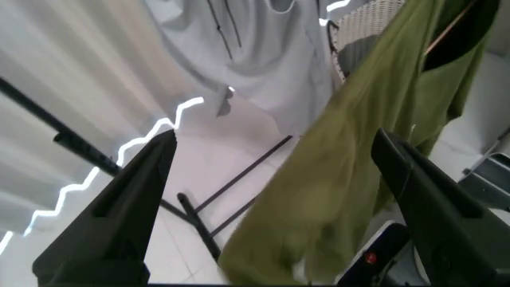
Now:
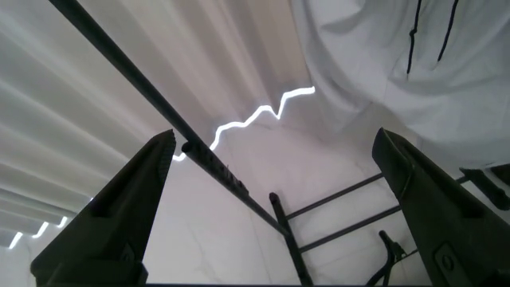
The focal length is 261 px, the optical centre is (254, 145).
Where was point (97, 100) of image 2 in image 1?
out of view
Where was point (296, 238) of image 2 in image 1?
[207, 226]
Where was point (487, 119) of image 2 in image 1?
[289, 81]
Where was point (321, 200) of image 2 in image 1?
[223, 188]
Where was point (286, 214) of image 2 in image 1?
[194, 207]
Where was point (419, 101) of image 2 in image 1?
[250, 78]
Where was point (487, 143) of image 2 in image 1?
[299, 100]
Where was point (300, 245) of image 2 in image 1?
[210, 231]
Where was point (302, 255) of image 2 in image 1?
[214, 238]
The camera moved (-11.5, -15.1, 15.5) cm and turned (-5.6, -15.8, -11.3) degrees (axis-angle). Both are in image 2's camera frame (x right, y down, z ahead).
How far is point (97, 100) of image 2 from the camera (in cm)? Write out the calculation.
Match in image 1: out of view, so can't triangulate
Depth by eye ~ 107.8 cm
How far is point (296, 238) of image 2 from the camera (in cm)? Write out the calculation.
Match in image 1: (207, 226)
Lens distortion: small
Without the rotation = (207, 226) rotated by (5.6, 15.8, 11.3) degrees = (268, 194)
Shift in y = 194 - 238 = -44 px
Pixels from centre = 194 - 145 = 49 px
Depth = (focal length * move down - pixels from centre * move ahead) / shift = (261 * (-15.1) - 49 * 15.5) / (-44) = (-3941.1 - 759.5) / (-44) = -4700.6 / (-44) = 106.8 cm
